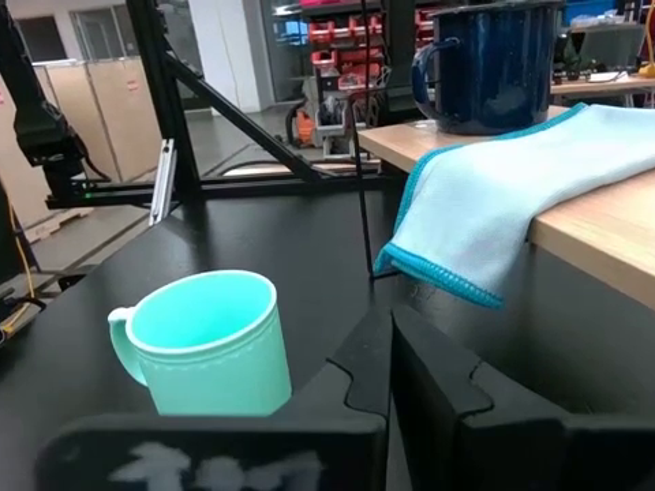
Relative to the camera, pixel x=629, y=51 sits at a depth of 196.8 cm.
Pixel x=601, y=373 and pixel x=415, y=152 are 20.3 cm apart.
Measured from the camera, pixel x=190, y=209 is 73.1 cm away.
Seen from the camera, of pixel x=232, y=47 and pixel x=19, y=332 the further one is pixel x=232, y=47.
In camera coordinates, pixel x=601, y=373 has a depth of 30.0 cm.
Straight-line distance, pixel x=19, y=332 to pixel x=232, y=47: 484.0 cm.
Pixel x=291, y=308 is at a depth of 42.6 cm.
